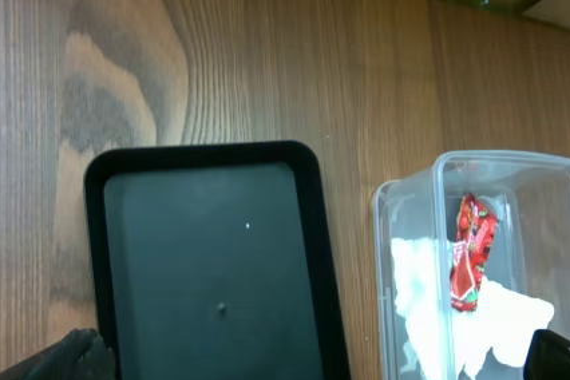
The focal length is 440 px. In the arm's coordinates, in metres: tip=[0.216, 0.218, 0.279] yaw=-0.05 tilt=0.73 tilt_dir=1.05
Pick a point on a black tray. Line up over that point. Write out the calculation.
Black tray: at (216, 278)
Going straight down, the gripper lands at: (183, 297)
Error right in the image ~ 0.026 m
Error up in the image ~ 0.015 m
Image right, in the arm's axes = (cos(yaw), sin(yaw)) = (cos(-0.05), sin(-0.05)) = (0.999, -0.050)
Image up, in the arm's axes = (-sin(yaw), cos(yaw)) = (0.050, 0.999)
Move = error right * image right + error up * image up = 0.026 * (0.999, -0.050) + 0.015 * (0.050, 0.999) = (0.027, 0.014) m
New position = tip + move = (0.216, 0.218) + (0.027, 0.014) = (0.243, 0.232) m
Distance to move = sqrt(0.027**2 + 0.014**2) = 0.030 m
Lined up before the move (within 0.02 m)? 0.030 >= 0.02, so no
